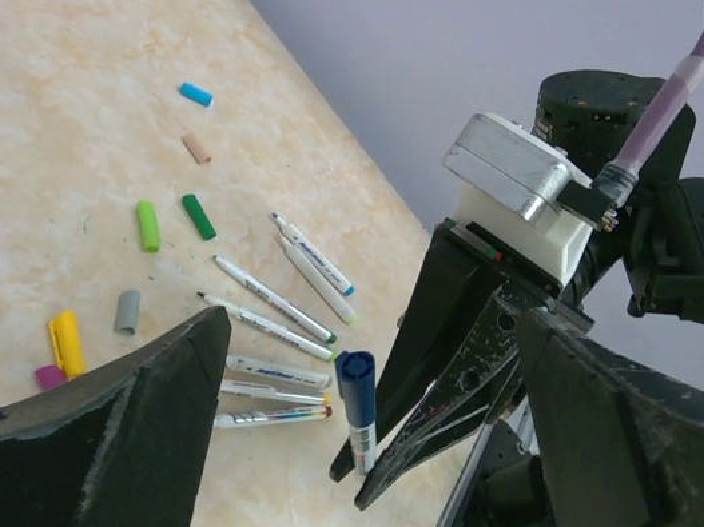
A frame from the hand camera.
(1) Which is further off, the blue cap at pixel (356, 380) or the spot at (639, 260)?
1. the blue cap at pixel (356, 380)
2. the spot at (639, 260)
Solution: 2
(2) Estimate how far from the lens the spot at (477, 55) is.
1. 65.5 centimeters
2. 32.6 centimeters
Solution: 1
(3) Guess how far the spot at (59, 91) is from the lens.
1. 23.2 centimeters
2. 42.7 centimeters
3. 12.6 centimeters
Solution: 2
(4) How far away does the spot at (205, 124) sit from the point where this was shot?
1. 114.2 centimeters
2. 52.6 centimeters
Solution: 2
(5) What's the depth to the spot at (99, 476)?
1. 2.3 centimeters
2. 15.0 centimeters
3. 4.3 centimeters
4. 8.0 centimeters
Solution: 4
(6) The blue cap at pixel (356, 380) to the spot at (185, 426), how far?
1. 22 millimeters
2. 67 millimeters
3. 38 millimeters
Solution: 2
